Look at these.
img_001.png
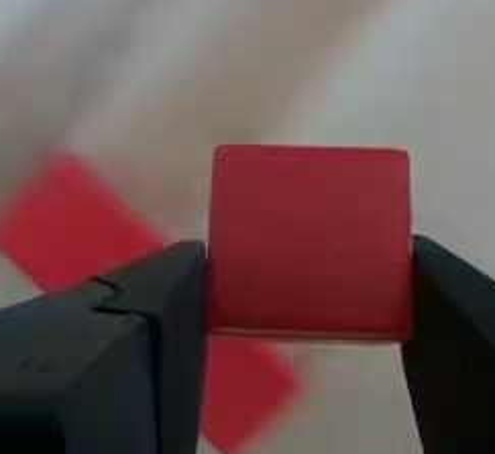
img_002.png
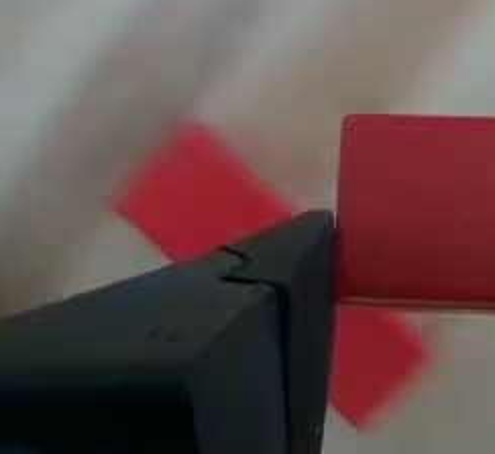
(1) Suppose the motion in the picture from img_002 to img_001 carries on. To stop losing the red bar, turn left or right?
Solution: left
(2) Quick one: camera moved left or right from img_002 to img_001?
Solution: right
